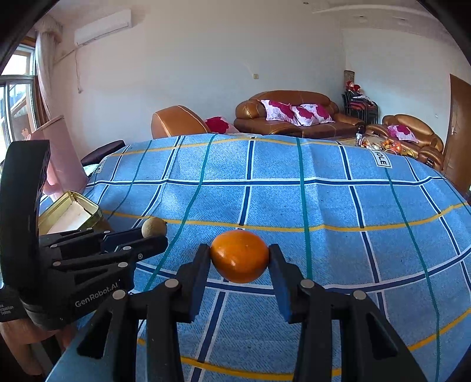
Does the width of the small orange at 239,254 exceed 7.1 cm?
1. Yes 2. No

2. No

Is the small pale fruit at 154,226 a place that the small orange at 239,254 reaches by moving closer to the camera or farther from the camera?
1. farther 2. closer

1. farther

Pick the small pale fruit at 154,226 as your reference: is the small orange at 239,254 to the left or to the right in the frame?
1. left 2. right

2. right

